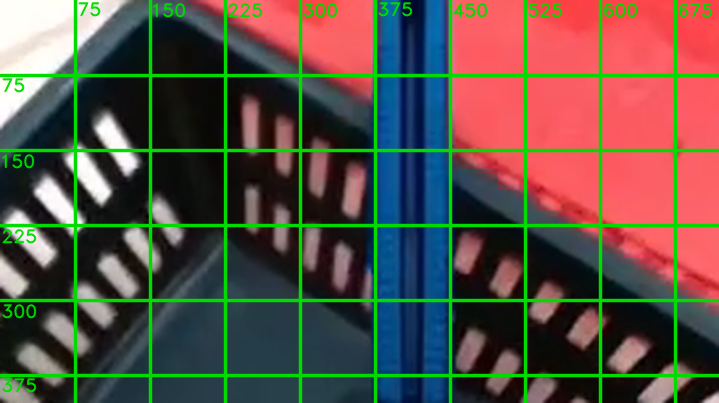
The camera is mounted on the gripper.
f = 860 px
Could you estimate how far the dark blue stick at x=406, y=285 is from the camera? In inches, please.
4.2 inches
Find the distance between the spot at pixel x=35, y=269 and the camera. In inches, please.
5.3 inches
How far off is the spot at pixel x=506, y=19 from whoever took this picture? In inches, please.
7.6 inches
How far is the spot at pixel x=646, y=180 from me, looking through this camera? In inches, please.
6.9 inches
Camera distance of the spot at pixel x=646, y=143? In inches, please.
7.1 inches
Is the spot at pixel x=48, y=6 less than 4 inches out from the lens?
No
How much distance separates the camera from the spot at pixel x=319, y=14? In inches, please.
7.6 inches
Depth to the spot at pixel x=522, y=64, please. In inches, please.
7.4 inches
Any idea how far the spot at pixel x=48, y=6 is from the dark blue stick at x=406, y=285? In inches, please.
5.3 inches
